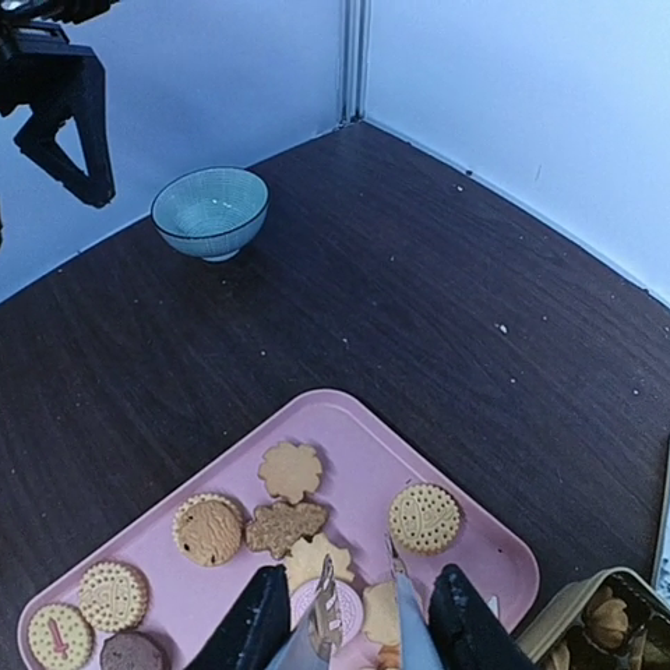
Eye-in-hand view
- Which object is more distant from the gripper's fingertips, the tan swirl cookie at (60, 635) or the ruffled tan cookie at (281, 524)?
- the tan swirl cookie
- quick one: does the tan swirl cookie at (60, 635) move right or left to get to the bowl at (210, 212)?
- right
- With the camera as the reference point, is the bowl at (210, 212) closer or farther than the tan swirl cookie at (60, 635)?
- farther
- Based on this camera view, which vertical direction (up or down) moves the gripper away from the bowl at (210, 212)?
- down
